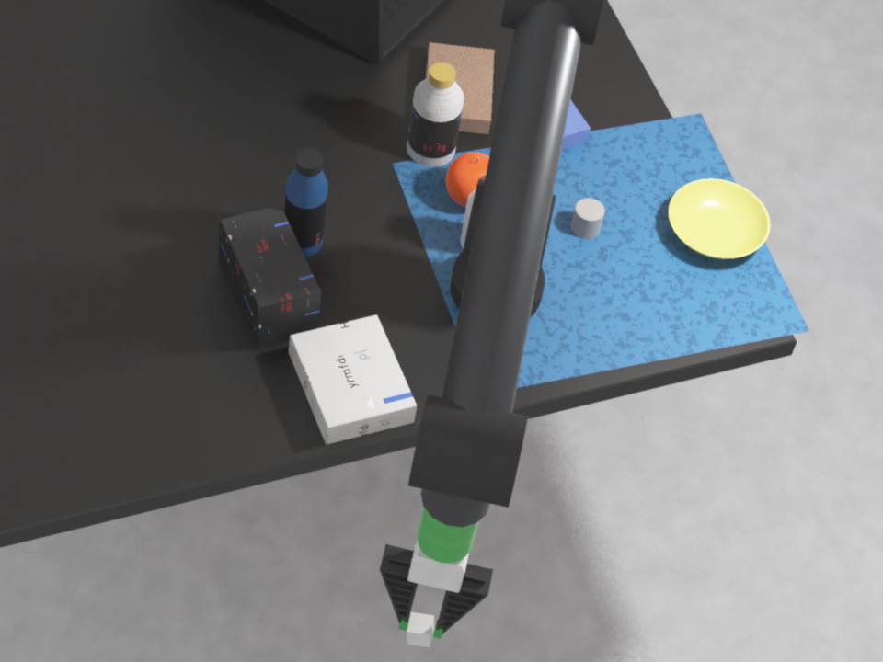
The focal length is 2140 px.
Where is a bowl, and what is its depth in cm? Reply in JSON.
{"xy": [718, 219], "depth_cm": 253.5}
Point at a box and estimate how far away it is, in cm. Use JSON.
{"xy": [269, 276], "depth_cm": 232.0}
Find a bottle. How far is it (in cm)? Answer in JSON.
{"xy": [307, 200], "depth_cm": 236.2}
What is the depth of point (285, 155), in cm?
252.9
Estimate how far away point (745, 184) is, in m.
3.552
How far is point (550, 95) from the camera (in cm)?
189.6
